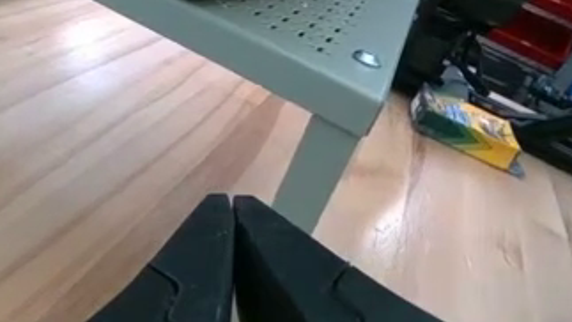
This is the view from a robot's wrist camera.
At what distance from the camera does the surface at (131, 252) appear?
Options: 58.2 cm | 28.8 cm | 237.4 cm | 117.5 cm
28.8 cm

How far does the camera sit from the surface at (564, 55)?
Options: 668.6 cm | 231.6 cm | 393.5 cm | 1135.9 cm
393.5 cm

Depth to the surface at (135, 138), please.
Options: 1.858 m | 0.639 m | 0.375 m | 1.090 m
0.375 m

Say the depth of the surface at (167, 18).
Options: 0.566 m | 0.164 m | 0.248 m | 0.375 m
0.164 m

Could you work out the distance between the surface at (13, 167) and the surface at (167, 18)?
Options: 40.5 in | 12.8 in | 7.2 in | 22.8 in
7.2 in

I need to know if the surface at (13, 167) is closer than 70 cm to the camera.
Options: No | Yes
Yes

